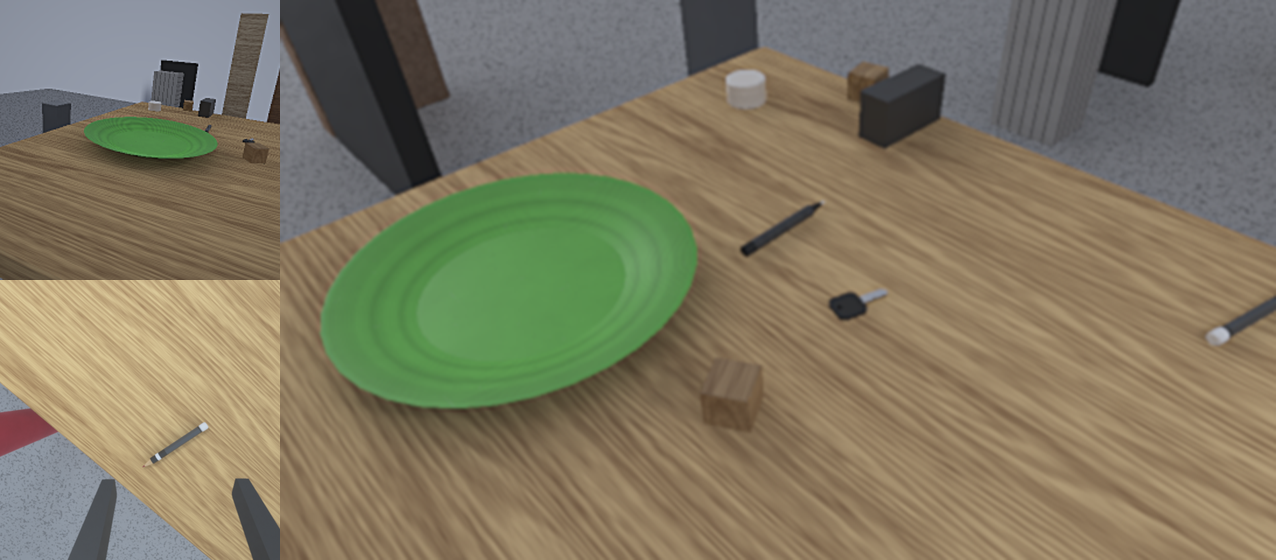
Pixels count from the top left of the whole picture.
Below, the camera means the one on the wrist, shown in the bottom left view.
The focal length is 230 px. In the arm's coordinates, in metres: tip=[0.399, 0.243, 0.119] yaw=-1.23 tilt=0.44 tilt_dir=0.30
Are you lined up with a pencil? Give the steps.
Pencil: pixel (176, 444)
Spot straight below the gripper: (162, 434)
Error right in the image: about 0.018 m
Error up in the image: about -0.012 m
Image right, in the arm's axes = (cos(yaw), sin(yaw)) = (cos(-1.23), sin(-1.23)) = (0.334, -0.942)
Image up, in the arm's axes = (-sin(yaw), cos(yaw)) = (0.942, 0.334)
Move = error right * image right + error up * image up = 0.018 * (0.334, -0.942) + (-0.012) * (0.942, 0.334) = (-0.005, -0.021) m
Target = tip + move = (0.399, 0.243) + (-0.005, -0.021) = (0.394, 0.222) m
Distance to move = sqrt((-0.005)^2 + (-0.021)^2) = 0.022 m
Lined up (within 0.02 m)? 0.022 >= 0.02, so no
